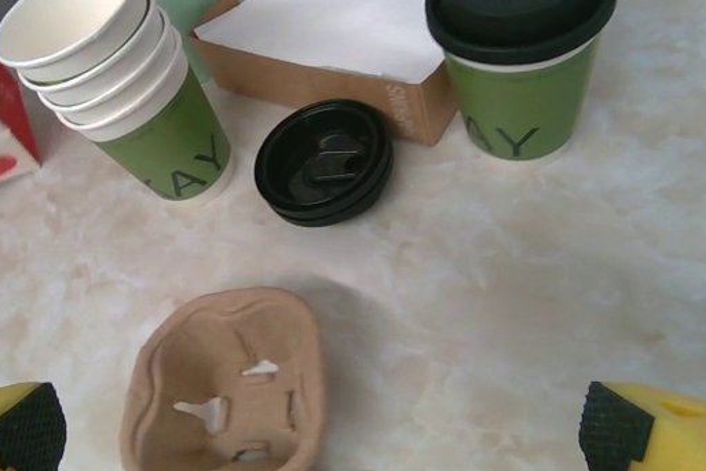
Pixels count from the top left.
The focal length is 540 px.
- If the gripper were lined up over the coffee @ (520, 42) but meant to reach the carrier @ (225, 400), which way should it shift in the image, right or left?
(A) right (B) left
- (B)
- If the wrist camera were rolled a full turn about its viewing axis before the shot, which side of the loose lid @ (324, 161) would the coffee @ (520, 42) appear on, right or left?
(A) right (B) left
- (A)
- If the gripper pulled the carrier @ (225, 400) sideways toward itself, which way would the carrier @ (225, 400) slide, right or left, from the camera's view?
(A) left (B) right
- (B)
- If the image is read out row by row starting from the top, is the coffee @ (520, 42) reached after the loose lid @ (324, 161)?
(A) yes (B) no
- (B)
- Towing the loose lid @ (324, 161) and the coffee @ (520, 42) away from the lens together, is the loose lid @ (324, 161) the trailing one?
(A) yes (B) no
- (B)
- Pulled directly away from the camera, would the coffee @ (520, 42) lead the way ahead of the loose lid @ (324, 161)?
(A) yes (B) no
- (B)
